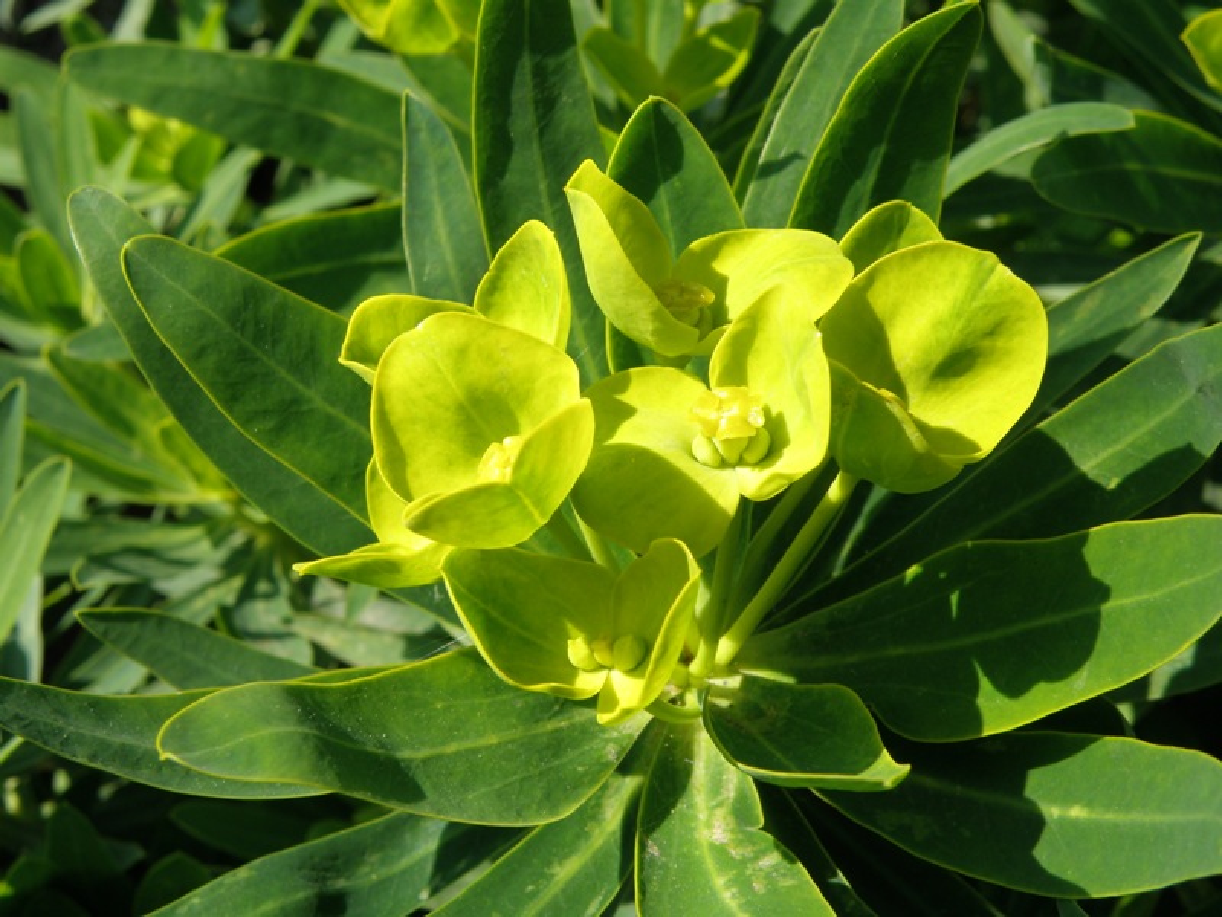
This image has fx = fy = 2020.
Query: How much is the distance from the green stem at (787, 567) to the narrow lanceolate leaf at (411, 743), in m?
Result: roughly 0.038 m
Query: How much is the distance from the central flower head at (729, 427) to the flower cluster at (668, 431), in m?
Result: roughly 0.007 m
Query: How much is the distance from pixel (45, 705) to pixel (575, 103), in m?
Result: roughly 0.080 m
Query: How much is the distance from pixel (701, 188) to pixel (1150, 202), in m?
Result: roughly 0.072 m
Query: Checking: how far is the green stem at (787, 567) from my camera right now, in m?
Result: roughly 0.188 m
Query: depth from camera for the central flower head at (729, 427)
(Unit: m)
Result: roughly 0.169 m
